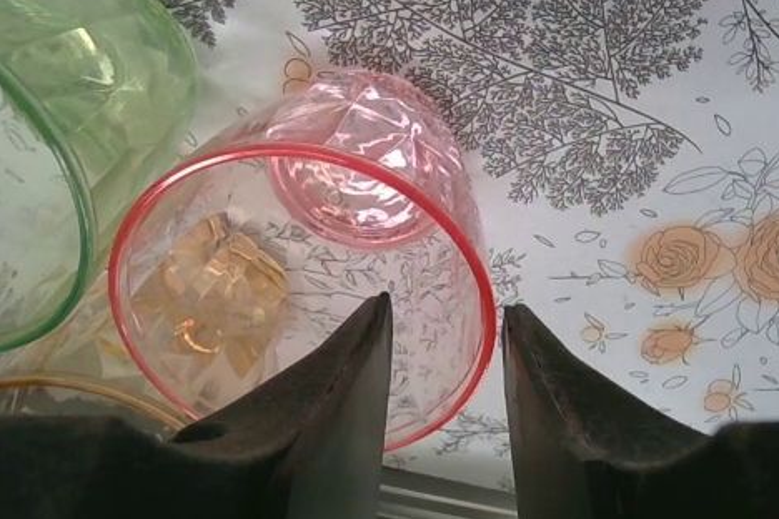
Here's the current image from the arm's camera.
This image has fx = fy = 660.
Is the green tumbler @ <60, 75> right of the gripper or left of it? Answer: left
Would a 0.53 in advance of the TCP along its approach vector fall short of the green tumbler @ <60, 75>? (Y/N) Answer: Y
